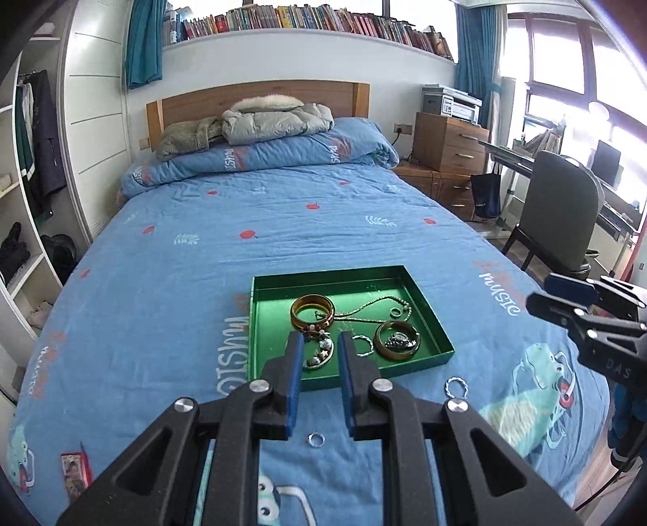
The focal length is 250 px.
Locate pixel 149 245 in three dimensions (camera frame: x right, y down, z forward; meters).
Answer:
(-0.503, -0.055, 0.592)

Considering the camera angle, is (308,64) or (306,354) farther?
(308,64)

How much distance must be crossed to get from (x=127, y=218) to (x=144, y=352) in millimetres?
733

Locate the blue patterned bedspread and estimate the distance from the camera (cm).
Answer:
(251,218), 71.2 cm

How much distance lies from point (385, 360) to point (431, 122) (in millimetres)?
1846

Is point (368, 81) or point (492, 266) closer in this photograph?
point (492, 266)

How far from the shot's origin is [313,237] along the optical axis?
0.63 meters

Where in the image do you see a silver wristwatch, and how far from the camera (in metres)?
(399, 340), 0.352 metres

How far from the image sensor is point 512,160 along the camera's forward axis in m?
1.09

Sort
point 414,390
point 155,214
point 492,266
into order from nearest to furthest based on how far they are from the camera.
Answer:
point 414,390, point 492,266, point 155,214

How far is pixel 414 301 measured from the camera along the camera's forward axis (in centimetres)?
44.5

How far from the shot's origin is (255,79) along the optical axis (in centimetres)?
129.1

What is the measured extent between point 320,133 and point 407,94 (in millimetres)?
989

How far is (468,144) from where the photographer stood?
1.50 metres

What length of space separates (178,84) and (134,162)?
25.47 inches

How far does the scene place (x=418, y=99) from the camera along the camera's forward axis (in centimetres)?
159.3

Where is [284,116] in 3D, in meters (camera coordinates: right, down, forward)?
(-0.202, -0.768, 1.129)

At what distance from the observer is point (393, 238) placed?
654 mm

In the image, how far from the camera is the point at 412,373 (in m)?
0.32
